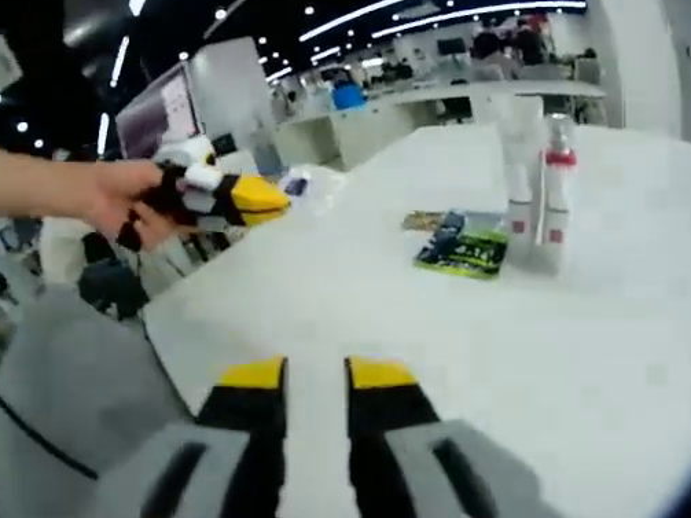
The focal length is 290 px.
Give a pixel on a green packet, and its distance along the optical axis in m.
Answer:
(465, 249), 0.361 m

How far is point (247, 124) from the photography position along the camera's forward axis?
155.34 inches

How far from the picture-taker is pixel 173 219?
0.252 metres

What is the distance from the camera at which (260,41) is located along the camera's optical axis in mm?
4003

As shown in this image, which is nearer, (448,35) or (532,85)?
(532,85)

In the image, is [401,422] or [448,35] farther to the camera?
[448,35]

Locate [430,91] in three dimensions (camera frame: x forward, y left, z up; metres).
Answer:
(2.554, -0.938, 1.715)

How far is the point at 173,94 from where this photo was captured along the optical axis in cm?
50.2

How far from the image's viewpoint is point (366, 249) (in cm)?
43.8

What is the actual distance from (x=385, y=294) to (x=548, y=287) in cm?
19.7

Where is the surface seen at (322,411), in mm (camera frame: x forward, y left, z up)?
(226, 17, -133)

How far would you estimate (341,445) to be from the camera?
0.634 ft

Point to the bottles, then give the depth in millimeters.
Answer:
(555, 199), 237 millimeters

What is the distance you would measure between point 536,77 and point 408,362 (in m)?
3.500

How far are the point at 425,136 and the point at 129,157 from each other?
1.015 meters

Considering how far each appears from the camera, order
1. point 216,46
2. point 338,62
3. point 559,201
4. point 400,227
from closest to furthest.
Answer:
1. point 559,201
2. point 400,227
3. point 216,46
4. point 338,62

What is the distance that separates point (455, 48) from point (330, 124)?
116.58 inches

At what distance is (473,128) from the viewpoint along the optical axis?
94.3 centimetres

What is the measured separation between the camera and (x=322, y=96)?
307.2 cm
